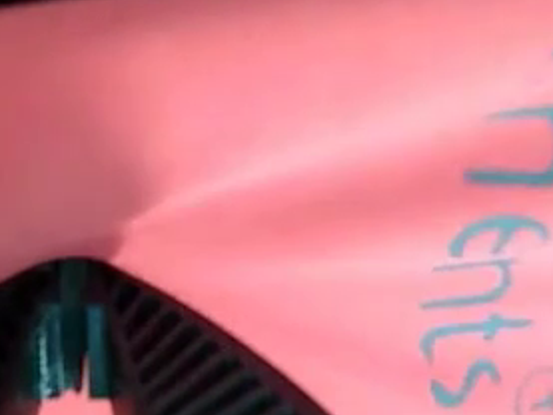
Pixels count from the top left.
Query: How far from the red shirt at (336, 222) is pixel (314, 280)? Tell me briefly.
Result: Roughly 1.1 cm in a straight line.
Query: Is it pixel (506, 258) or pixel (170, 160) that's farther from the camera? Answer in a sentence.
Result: Pixel (506, 258) is the farther one.
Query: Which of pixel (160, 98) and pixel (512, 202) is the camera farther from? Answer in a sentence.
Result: Pixel (512, 202), it's more distant.
